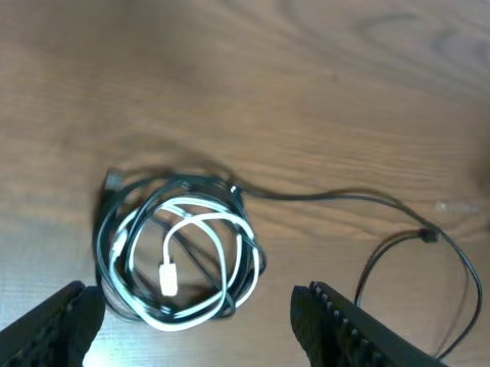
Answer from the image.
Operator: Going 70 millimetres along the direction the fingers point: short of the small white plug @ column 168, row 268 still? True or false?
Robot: true
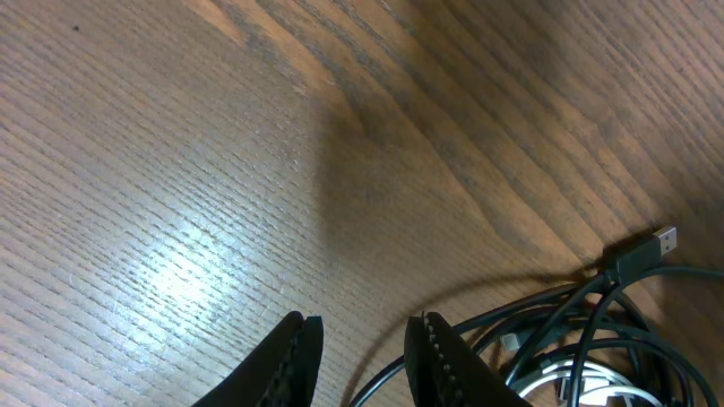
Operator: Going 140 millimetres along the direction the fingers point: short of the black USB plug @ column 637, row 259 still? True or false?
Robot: false
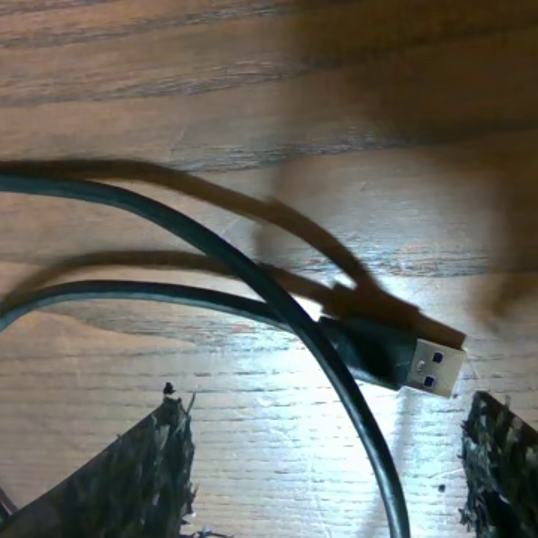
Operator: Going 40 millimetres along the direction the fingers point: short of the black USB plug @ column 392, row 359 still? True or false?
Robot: false
